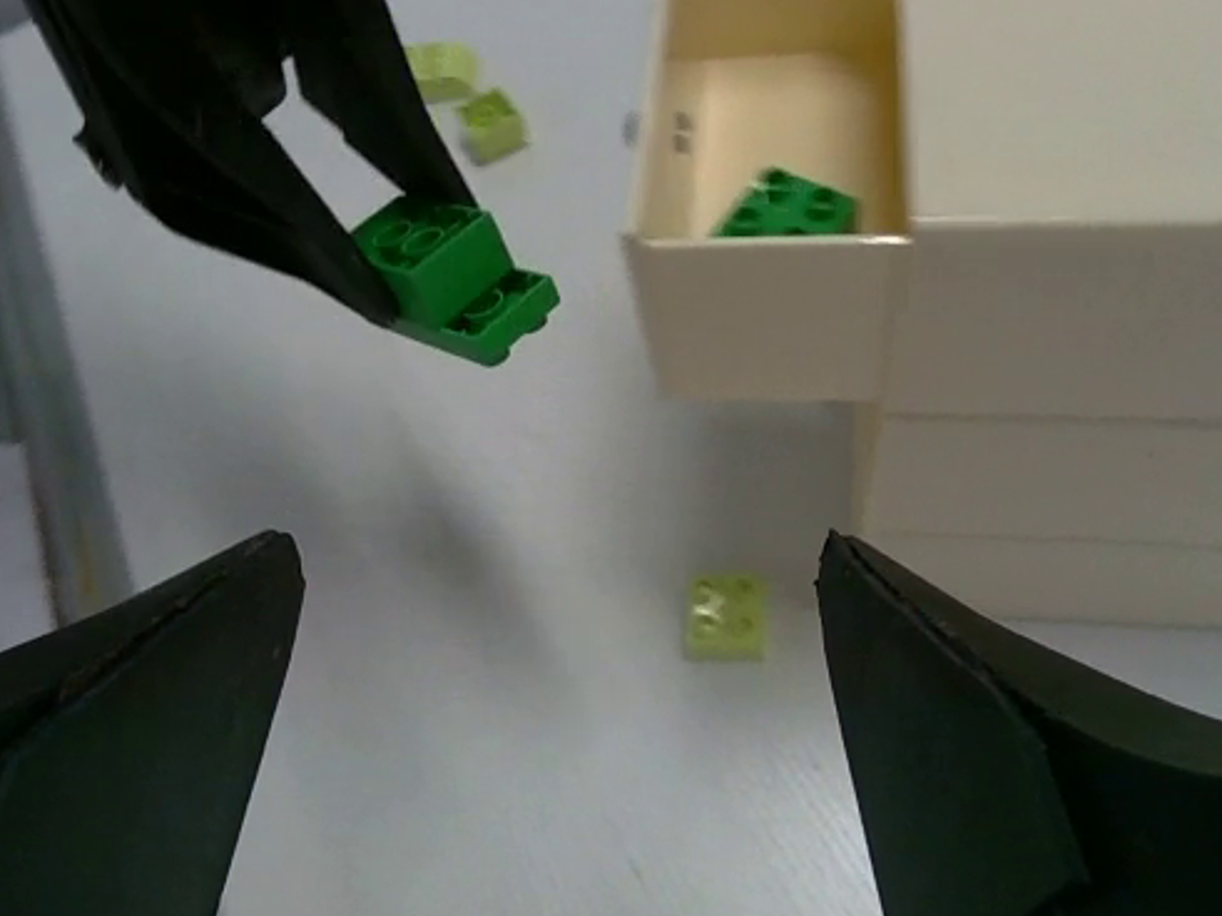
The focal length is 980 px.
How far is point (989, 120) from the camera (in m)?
0.22
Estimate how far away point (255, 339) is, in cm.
54.2
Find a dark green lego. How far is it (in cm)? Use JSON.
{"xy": [469, 304], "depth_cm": 28.2}
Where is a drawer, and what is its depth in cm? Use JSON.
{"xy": [775, 63], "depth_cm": 34.6}
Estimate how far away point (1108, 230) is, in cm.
20.3
